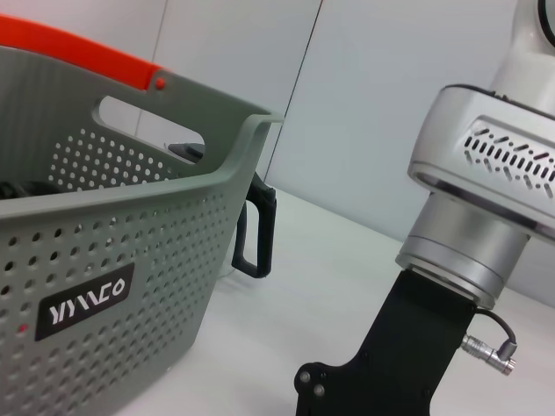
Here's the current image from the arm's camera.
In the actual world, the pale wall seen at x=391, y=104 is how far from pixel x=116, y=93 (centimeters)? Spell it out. fifty-eight centimetres
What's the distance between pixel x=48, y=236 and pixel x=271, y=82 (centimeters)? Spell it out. seventy-eight centimetres
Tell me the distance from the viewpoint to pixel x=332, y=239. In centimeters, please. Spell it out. eighty-two centimetres
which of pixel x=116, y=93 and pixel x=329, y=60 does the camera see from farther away pixel x=329, y=60
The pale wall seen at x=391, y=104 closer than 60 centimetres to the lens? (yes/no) no
